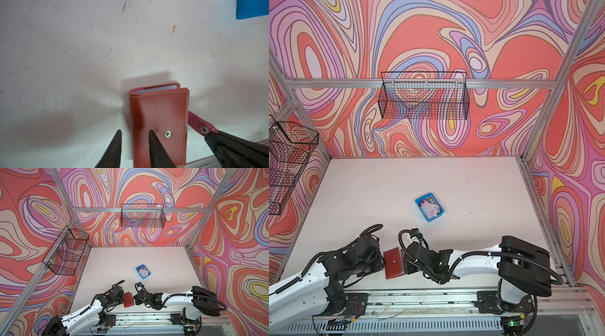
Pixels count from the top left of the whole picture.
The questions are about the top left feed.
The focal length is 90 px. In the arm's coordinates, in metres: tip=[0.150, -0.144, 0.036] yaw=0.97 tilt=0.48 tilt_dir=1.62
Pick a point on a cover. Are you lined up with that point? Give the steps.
Cover: at (160, 109)
Going straight down, the gripper lands at: (129, 128)
Error right in the image ≈ 0.032 m
Error up in the image ≈ 0.021 m
Image right, in the arm's axes = (cos(yaw), sin(yaw)) = (cos(0.97), sin(0.97)) = (0.565, 0.825)
Image up, in the arm's axes = (-sin(yaw), cos(yaw)) = (-0.825, 0.565)
Move = error right * image right + error up * image up = 0.032 * (0.565, 0.825) + 0.021 * (-0.825, 0.565) = (0.001, 0.038) m
Target = tip + move = (0.150, -0.144) + (0.001, 0.038) = (0.151, -0.106) m
Length of the move = sqrt(0.001^2 + 0.038^2) = 0.038 m
Lined up (within 0.02 m)? 0.038 >= 0.02, so no
